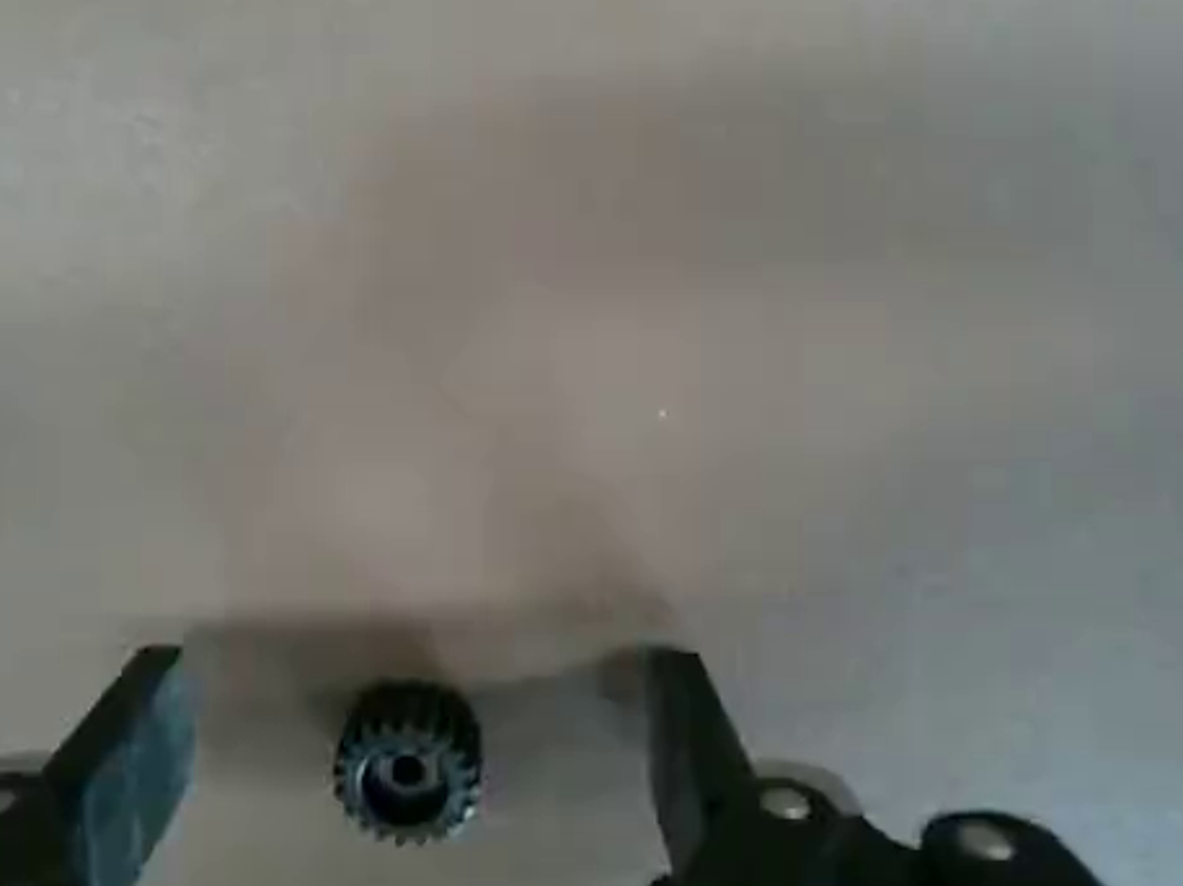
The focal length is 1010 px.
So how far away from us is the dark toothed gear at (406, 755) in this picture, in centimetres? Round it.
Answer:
I'd say 15 cm.
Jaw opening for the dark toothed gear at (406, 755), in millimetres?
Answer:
Roughly 21 mm.
